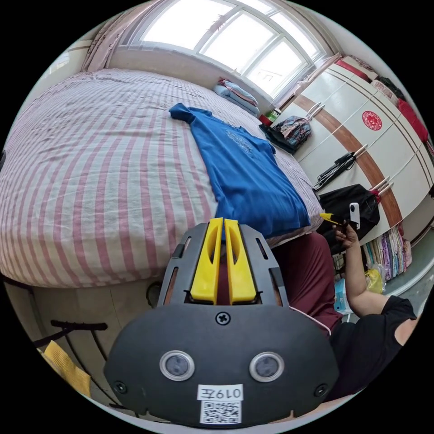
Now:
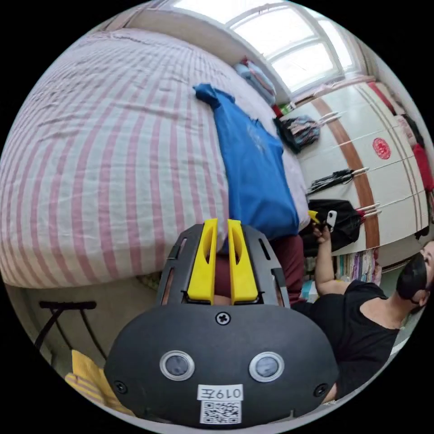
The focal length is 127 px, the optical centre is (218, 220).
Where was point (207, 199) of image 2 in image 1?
[180, 193]
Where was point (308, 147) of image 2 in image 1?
[303, 145]
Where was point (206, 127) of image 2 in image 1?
[181, 138]
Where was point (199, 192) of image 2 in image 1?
[170, 188]
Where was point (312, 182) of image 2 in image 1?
[318, 178]
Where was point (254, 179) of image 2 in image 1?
[239, 174]
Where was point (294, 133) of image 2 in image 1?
[286, 135]
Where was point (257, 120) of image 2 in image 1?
[241, 127]
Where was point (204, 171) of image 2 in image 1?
[176, 171]
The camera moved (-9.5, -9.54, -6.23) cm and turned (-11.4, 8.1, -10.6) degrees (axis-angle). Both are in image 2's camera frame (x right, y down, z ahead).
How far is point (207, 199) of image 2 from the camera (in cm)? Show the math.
In image 1: (180, 193)
Lens distortion: small
With the camera's turn undone = (180, 193) rotated by (11.4, -8.1, 10.6) degrees = (165, 153)
Parallax in y = 153 − 199 = -46 px
Pixels from centre = 153 − 220 = -67 px
Depth = (focal length × move down − pixels from centre × move ahead) ÷ parallax = (127 × (-9.54) − (-67) × (-6.23)) ÷ (-46) = (-1211.58 − 417.41) ÷ (-46) = -1628.99 ÷ (-46) = 35.4 cm
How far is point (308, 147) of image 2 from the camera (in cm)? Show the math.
In image 1: (303, 145)
Lens distortion: too large to triangulate
Depth ≈ 207.6 cm
